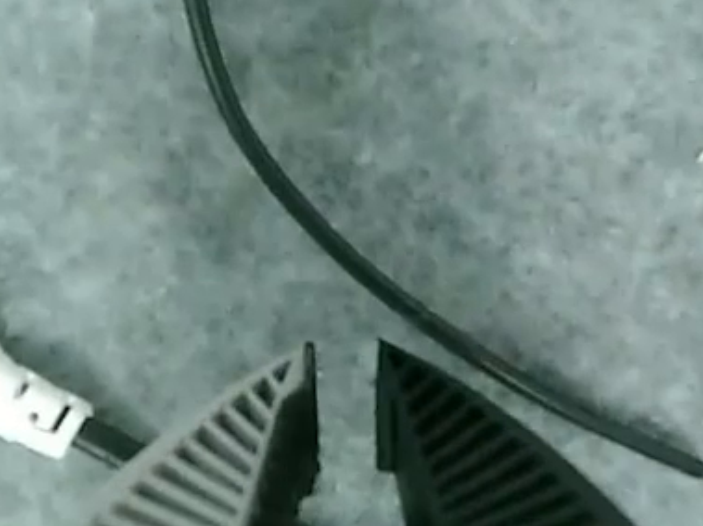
est. distance the surface at (538, 34) to the surface at (535, 154): 21 mm
range to the surface at (535, 154): 142 mm
spatial distance the surface at (188, 139) to the surface at (358, 49): 32 mm
depth reading for the surface at (358, 49): 140 mm
